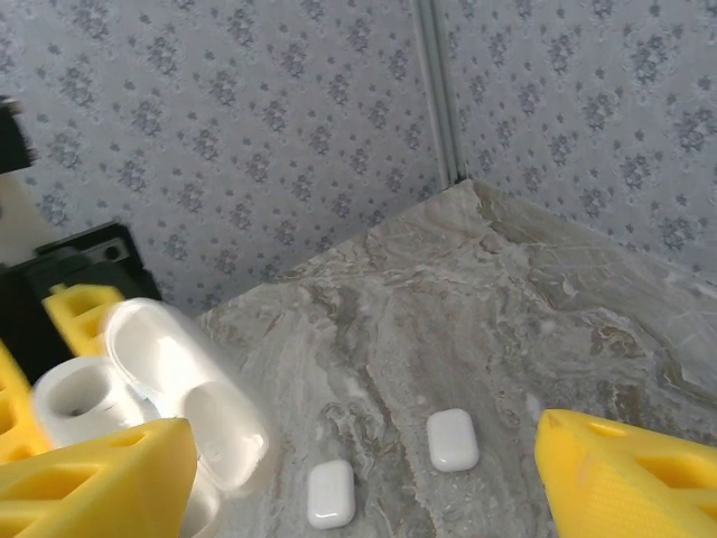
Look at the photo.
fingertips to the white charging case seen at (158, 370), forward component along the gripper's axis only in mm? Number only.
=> 20
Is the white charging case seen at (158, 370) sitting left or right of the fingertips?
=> left
